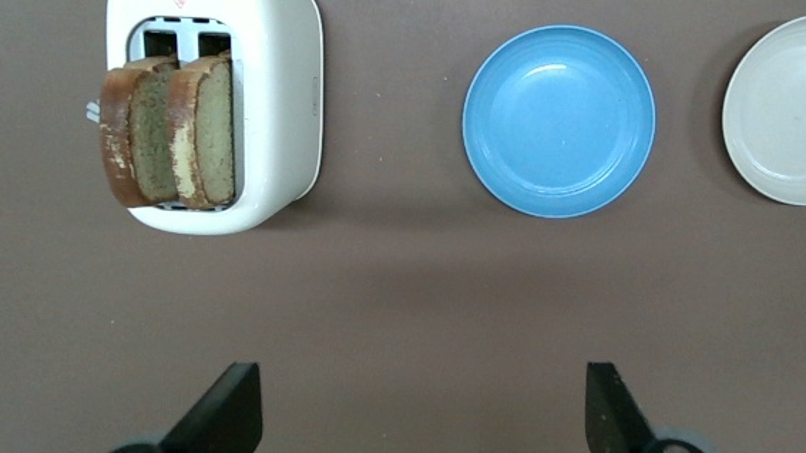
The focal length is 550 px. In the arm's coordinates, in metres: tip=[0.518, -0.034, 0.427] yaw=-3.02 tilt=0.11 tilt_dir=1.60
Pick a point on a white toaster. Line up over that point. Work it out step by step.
White toaster: pixel (278, 103)
Where the gripper would land: (454, 143)
Gap right in the picture ≈ -0.138 m
Gap up in the picture ≈ 0.057 m
Picture right, in the arm's axes = (cos(yaw), sin(yaw)) = (cos(-3.02), sin(-3.02)) = (-0.993, -0.121)
Picture up, in the arm's axes = (-sin(yaw), cos(yaw)) = (0.121, -0.993)
Move = gap right × picture right + gap up × picture up = -0.138 × (-0.993, -0.121) + 0.057 × (0.121, -0.993) = (0.144, -0.040) m
Target = tip + move = (0.518, -0.034) + (0.144, -0.040) = (0.662, -0.074) m
Distance to move = √(0.144² + (-0.040)²) = 0.149 m
Lined up already (within 0.02 m)? 0.149 ≥ 0.02, so no
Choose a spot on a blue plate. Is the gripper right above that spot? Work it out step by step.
Blue plate: pixel (558, 120)
Where the gripper would land: (454, 143)
Gap right in the picture ≈ 0.111 m
Gap up in the picture ≈ 0.025 m
Picture right, in the arm's axes = (cos(yaw), sin(yaw)) = (cos(-3.02), sin(-3.02)) = (-0.993, -0.121)
Picture up, in the arm's axes = (-sin(yaw), cos(yaw)) = (0.121, -0.993)
Move = gap right × picture right + gap up × picture up = 0.111 × (-0.993, -0.121) + 0.025 × (0.121, -0.993) = (-0.107, -0.038) m
Target = tip + move = (0.518, -0.034) + (-0.107, -0.038) = (0.411, -0.072) m
Distance to move = √((-0.107)² + (-0.038)²) = 0.114 m
Lined up (within 0.02 m)? 0.114 ≥ 0.02, so no
